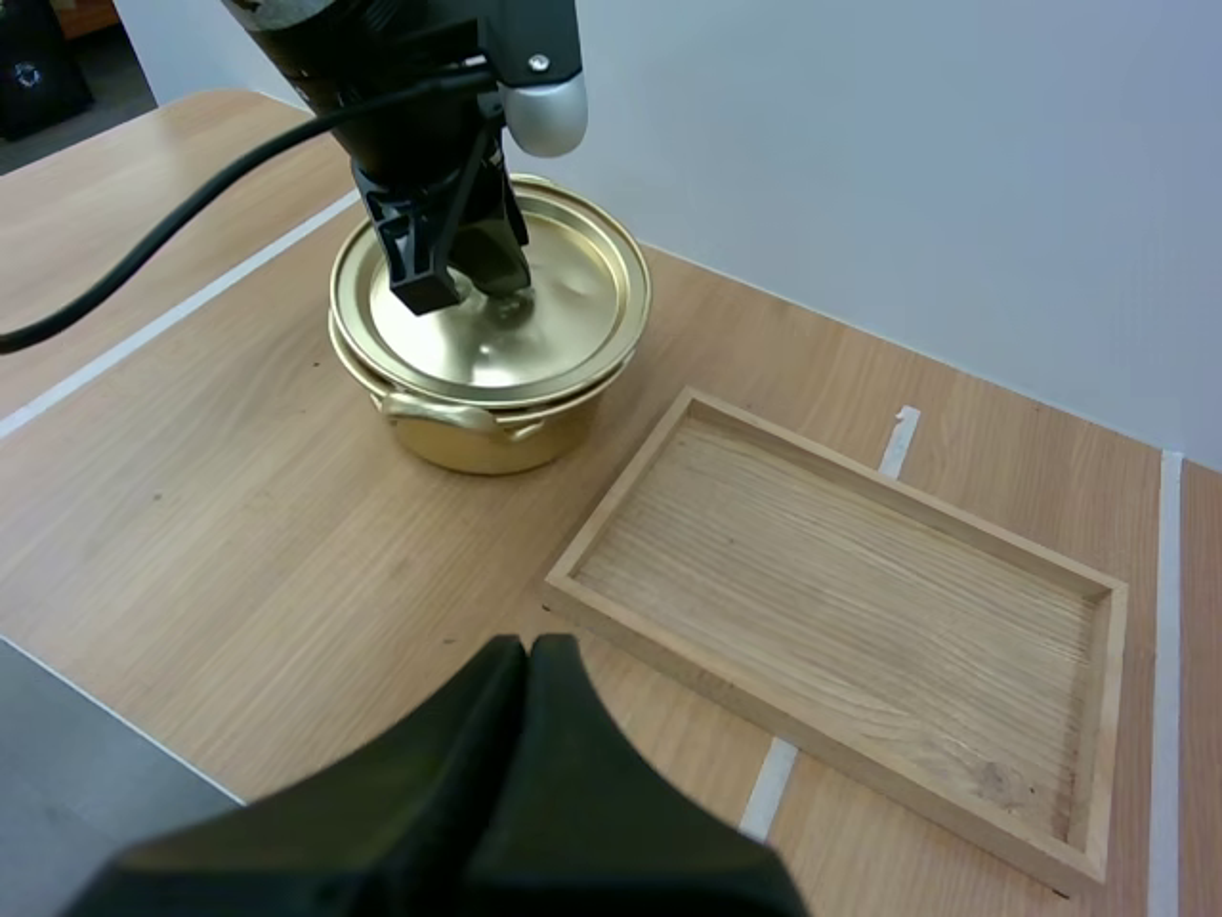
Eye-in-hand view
Input: Along its longest axis, how long is the wooden tray located at (841, 572)? [mm] Number only.
Output: 260
Input: Estimate the distance from the camera to the wooden tray located at (841, 572). [mm] Number only.
Output: 389
